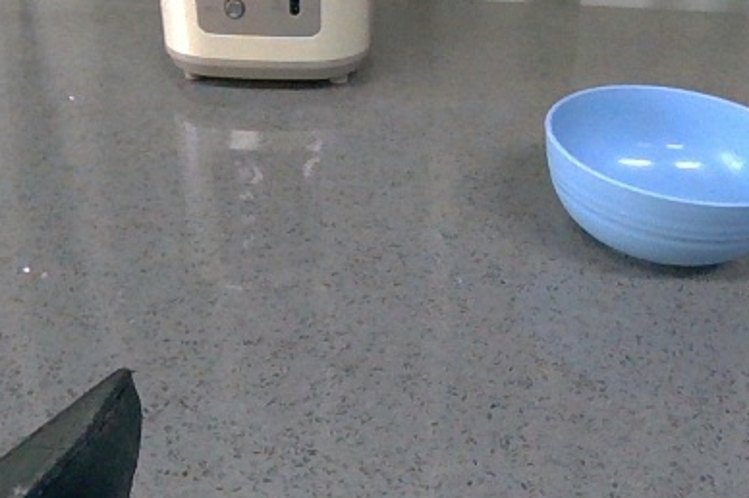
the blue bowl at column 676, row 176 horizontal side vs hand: Right.
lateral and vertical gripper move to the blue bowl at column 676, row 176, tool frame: Right: 15.9 cm, down: 11.8 cm.
